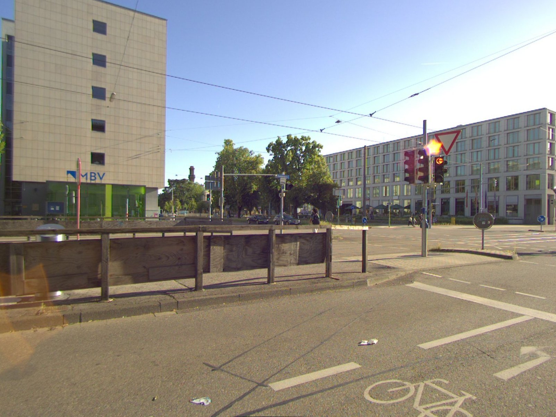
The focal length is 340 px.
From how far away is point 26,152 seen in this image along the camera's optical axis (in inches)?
1263

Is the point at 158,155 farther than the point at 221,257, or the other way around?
the point at 158,155

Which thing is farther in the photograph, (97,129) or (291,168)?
(291,168)

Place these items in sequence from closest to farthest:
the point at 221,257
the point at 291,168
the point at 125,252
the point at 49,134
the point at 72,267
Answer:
1. the point at 72,267
2. the point at 125,252
3. the point at 221,257
4. the point at 49,134
5. the point at 291,168

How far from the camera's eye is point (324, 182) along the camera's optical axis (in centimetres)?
5921

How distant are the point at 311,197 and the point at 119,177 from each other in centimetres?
3352

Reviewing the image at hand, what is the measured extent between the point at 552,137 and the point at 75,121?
89.2 metres

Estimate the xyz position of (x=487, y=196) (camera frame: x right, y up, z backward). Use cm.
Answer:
(4809, 268, -7990)

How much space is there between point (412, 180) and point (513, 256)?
4133mm

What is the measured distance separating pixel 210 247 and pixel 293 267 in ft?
9.69

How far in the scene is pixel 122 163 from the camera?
120 ft

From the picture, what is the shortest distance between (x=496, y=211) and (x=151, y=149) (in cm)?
7543

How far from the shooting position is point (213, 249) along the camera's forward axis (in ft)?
19.3

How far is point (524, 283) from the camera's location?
7.44 meters

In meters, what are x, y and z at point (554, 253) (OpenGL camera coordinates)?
(10.20, -1.60, -12.91)

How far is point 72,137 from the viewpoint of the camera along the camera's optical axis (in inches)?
1341

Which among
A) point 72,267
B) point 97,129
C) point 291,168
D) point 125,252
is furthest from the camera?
point 291,168

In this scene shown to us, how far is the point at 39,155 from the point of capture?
32597 mm

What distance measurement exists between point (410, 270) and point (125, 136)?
35.5m

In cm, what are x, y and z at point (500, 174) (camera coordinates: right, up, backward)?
(4952, 736, -7774)

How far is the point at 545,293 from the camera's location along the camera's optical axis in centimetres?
673

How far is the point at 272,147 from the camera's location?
215 feet

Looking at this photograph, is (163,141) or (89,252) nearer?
(89,252)
